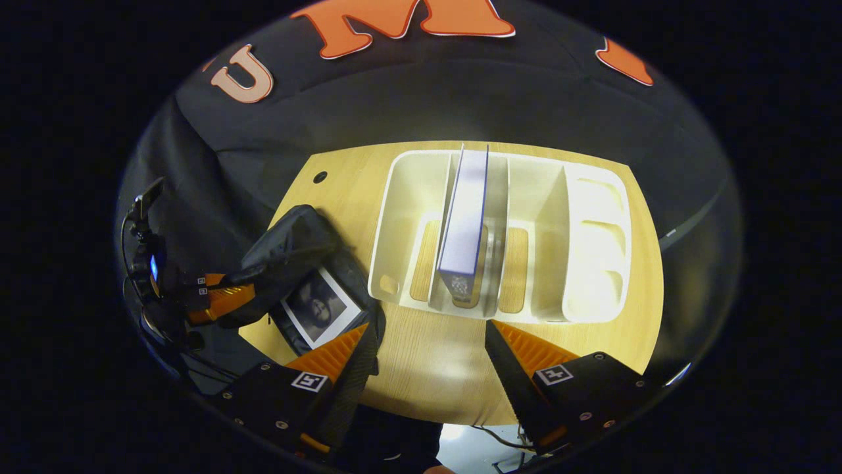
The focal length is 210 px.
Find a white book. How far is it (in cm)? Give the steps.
Location: (463, 228)
Edges: (446, 220), (481, 227)
Span in the image = sqrt((481 - 446)**2 + (227 - 220)**2) = 36 px
True span ~ 3.0 cm
Distance from the camera = focal length * true span / span in the image = 210 * 3.0 / 36 = 17.5 cm
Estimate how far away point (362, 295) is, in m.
0.38
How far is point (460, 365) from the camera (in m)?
0.29
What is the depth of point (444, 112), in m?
0.39
